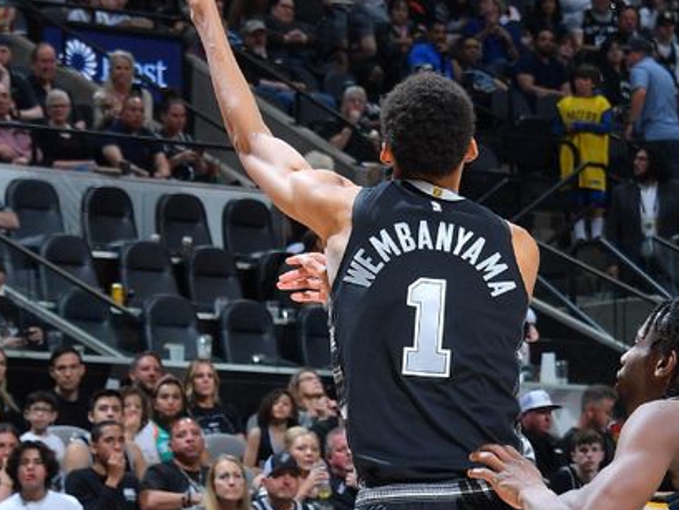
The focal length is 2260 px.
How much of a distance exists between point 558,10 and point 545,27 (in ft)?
1.49

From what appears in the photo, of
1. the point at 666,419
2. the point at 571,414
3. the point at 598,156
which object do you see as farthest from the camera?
the point at 598,156

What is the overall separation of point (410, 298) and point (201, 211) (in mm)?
12032

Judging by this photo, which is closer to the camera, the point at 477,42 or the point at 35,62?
the point at 35,62

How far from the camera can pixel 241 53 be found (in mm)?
20111

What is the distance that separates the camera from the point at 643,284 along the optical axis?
17.5 metres

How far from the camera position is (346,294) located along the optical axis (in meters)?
5.41

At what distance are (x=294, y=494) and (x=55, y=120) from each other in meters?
5.98

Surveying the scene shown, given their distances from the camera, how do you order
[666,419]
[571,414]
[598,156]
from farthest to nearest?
[598,156], [571,414], [666,419]

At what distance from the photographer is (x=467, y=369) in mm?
5359

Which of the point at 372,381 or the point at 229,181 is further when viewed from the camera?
the point at 229,181

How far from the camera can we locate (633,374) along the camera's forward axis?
5091 mm

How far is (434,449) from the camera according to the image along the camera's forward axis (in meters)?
5.30

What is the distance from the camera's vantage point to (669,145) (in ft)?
65.7

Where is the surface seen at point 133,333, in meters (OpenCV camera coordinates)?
(-1.37, 0.52, 15.04)

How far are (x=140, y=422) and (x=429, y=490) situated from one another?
307 inches

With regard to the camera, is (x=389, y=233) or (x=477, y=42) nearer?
(x=389, y=233)

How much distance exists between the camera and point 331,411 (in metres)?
13.8

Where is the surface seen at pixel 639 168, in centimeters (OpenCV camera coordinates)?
(255, -73, 1912)

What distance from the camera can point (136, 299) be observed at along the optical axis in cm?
1577

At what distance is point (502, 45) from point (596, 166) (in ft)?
10.9

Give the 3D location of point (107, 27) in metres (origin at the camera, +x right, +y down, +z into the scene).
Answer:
(-2.00, -1.96, 19.42)

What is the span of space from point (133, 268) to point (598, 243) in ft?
13.1
